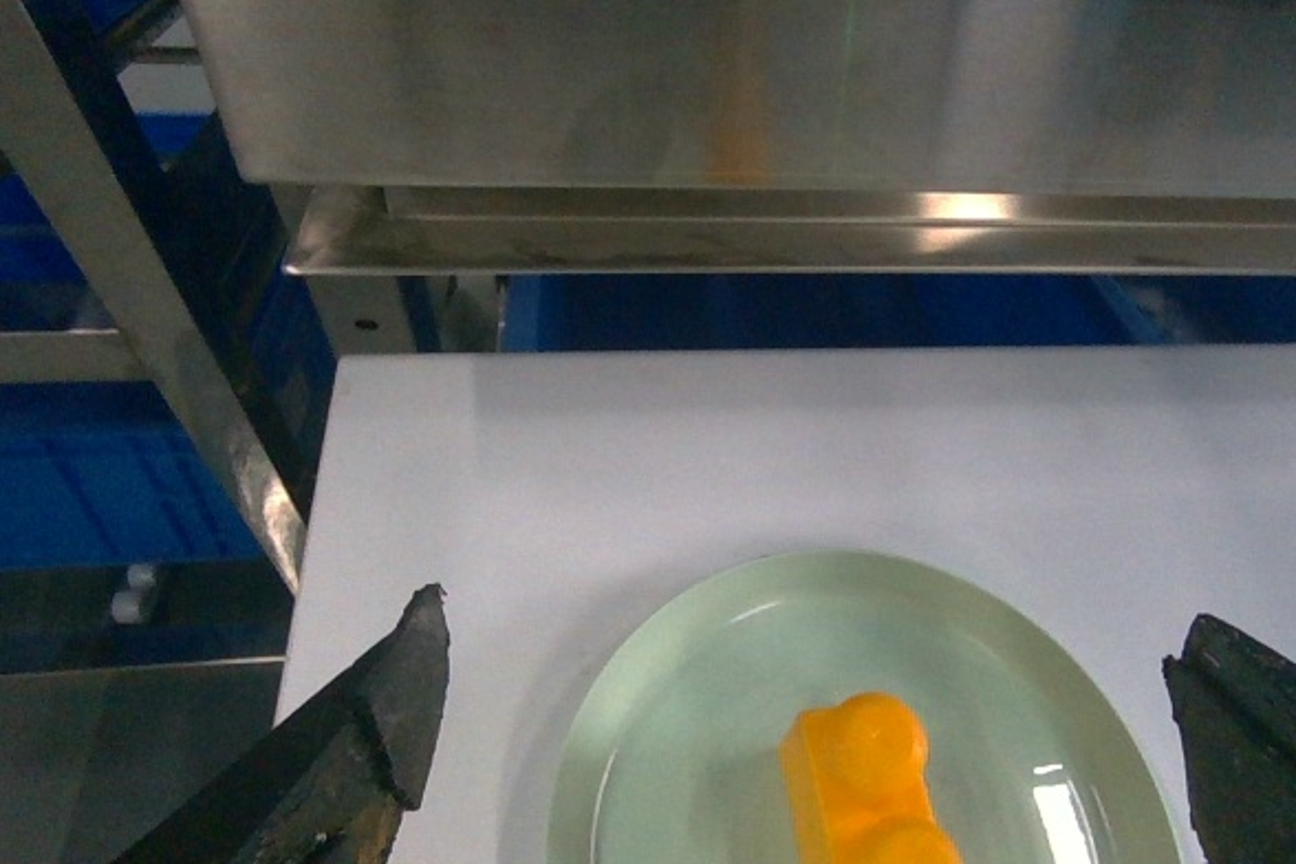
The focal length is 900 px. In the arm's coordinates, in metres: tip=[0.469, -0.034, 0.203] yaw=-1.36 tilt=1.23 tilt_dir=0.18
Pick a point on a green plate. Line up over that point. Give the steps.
Green plate: at (673, 862)
Going straight down, the gripper lands: below the image
Gap right in the image ≈ -0.011 m
Gap up in the image ≈ 0.028 m
Image right, in the arm's axes = (cos(yaw), sin(yaw)) = (cos(-1.36), sin(-1.36)) = (0.209, -0.978)
Image up, in the arm's axes = (-sin(yaw), cos(yaw)) = (0.978, 0.209)
Move = gap right * image right + gap up * image up = -0.011 * (0.209, -0.978) + 0.028 * (0.978, 0.209) = (0.025, 0.017) m
Goal = tip + move = (0.469, -0.034) + (0.025, 0.017) = (0.494, -0.017) m
Length of the move = sqrt(0.025^2 + 0.017^2) = 0.030 m
Lined up already (within 0.02 m)? 0.030 >= 0.02, so no
